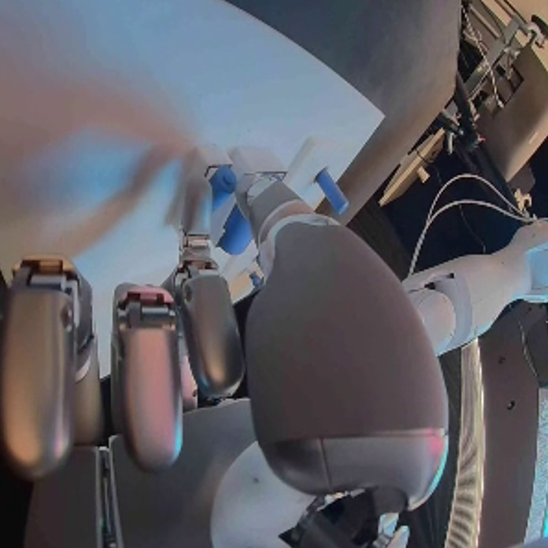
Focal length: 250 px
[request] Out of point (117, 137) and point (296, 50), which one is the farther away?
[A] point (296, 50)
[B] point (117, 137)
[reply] A
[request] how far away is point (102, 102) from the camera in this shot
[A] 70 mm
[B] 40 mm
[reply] A
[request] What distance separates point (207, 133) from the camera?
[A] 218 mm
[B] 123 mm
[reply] B
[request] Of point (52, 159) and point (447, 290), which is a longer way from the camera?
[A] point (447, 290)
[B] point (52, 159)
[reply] A
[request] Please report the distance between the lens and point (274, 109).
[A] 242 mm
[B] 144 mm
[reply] B
